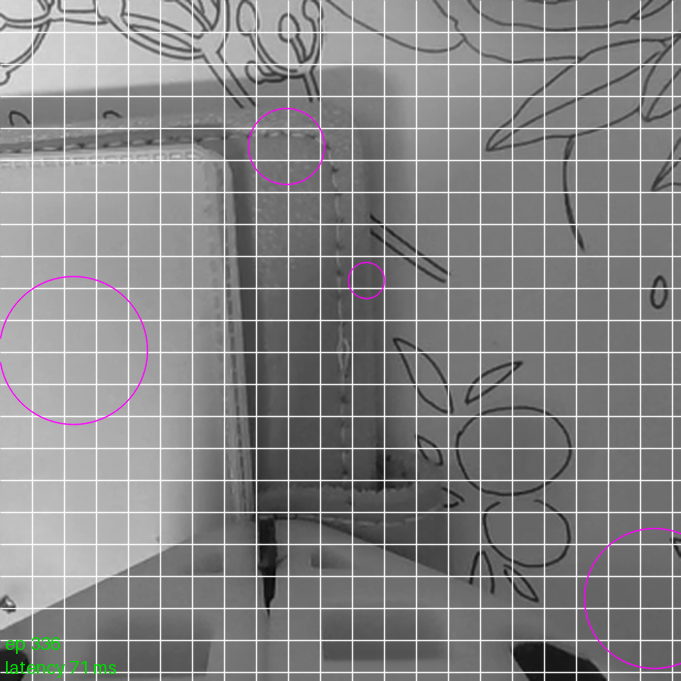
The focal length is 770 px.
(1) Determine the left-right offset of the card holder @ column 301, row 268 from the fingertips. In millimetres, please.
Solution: Right by 4 mm
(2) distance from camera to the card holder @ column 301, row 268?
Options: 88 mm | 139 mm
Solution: 88 mm
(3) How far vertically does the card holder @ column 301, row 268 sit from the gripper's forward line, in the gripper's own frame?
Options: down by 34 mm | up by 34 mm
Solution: up by 34 mm
